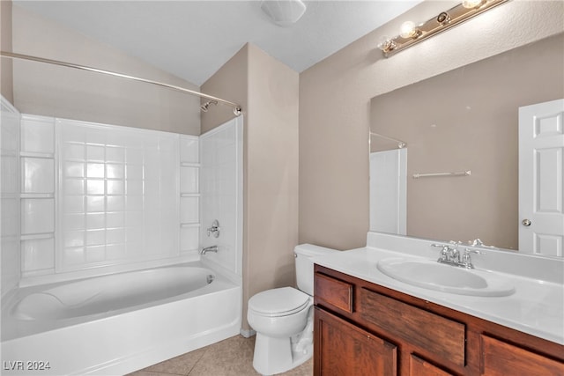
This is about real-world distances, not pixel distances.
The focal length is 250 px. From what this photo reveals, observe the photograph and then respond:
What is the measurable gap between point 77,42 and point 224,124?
152cm

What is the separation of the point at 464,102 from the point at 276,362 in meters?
1.97

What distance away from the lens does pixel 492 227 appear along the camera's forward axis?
1188 millimetres

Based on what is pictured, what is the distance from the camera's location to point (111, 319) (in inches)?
65.0

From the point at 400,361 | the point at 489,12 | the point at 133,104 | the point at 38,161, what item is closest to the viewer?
the point at 400,361

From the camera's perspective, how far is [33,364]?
1.44m

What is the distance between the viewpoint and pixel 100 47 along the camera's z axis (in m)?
2.42

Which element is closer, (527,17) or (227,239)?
(527,17)

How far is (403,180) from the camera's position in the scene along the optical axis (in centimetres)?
156

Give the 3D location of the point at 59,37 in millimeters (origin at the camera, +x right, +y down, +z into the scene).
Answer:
(-1995, -1351, 2225)

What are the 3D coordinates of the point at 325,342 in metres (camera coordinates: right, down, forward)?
(0.23, 0.81, 1.30)

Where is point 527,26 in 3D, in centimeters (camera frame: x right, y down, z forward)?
(113, -74, 114)

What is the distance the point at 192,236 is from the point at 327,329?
6.80 ft

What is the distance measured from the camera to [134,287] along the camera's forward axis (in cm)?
248

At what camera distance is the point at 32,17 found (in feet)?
6.86

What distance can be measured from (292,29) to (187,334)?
249 cm

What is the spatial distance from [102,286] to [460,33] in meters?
3.30

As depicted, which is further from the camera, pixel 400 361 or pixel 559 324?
pixel 400 361

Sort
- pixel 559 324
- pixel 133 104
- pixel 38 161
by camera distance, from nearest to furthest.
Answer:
pixel 559 324
pixel 38 161
pixel 133 104

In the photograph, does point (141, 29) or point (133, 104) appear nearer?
point (141, 29)

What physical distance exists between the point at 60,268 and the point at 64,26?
2.18m

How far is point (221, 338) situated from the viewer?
207 cm

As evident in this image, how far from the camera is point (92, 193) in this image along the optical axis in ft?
7.78
